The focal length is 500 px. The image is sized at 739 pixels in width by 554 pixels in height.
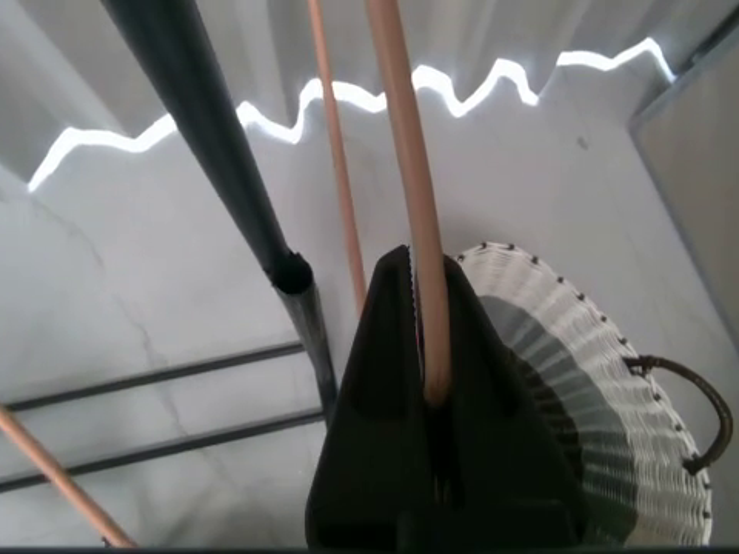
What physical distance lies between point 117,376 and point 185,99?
3.242ft

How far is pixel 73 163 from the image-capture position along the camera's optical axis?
44.20 inches

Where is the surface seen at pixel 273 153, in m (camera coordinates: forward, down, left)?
(1.158, -0.288, 0.223)

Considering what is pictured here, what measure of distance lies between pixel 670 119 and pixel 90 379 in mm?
1380

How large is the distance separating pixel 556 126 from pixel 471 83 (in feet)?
0.778

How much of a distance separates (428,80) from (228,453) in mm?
948

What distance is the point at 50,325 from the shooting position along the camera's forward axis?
1030 mm

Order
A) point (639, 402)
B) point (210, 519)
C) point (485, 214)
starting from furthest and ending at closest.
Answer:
point (485, 214) → point (210, 519) → point (639, 402)

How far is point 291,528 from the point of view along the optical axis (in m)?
0.947

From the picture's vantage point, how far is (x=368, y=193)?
3.759 ft

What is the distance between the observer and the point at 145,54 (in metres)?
0.147

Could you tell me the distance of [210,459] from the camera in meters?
0.974

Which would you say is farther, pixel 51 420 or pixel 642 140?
pixel 642 140

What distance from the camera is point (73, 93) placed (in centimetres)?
96.8

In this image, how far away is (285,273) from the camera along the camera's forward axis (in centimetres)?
31.4

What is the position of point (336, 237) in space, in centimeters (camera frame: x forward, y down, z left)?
(111.2, -8.7, 7.2)

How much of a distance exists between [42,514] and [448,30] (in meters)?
1.256

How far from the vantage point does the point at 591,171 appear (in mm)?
1190

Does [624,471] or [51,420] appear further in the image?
[51,420]

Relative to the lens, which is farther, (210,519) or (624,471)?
(210,519)

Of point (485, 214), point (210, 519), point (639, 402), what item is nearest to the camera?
point (639, 402)

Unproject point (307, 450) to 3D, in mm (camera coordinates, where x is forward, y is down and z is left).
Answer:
(988, 345, 123)

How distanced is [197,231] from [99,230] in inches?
8.46
